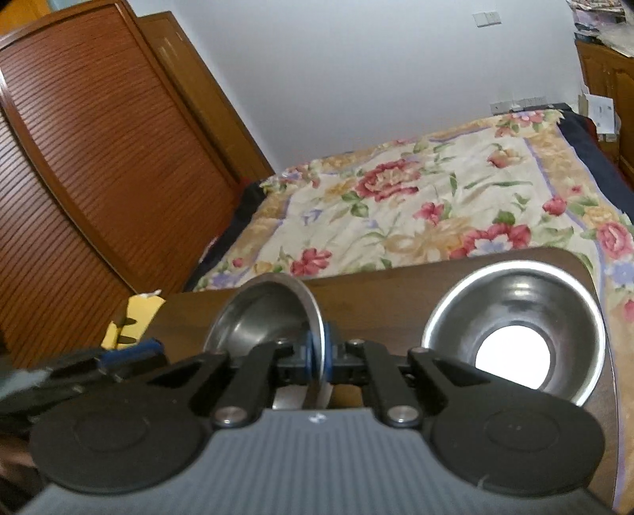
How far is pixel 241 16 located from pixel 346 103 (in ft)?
3.38

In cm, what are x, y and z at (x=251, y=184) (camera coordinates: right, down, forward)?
(-31.5, -36.4, 133.8)

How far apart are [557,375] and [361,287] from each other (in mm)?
219

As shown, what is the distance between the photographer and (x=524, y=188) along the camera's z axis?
658 mm

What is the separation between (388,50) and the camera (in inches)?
57.35

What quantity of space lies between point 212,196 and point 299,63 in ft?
3.94

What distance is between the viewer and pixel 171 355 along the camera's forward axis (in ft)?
1.32

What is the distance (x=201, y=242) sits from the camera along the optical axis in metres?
1.19

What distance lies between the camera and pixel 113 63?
791 millimetres

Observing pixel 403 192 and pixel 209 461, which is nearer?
pixel 209 461

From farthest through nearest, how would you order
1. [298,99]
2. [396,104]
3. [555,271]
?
[298,99] > [396,104] > [555,271]

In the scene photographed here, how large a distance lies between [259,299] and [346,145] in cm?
208.6

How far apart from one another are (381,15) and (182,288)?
6.108 ft

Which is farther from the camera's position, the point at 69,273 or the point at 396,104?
the point at 396,104

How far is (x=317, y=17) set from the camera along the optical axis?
1.40 meters

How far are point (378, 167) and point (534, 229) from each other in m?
0.72

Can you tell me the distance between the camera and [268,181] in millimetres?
1408

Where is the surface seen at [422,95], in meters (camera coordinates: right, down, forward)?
(0.678, -1.072, 1.607)

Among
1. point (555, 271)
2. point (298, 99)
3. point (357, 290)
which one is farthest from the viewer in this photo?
point (298, 99)

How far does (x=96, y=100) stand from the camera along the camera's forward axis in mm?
757

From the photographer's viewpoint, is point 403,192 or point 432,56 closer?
point 403,192

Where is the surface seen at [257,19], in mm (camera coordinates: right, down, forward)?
(-423, -1675, 1492)

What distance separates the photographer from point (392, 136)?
6.232 ft
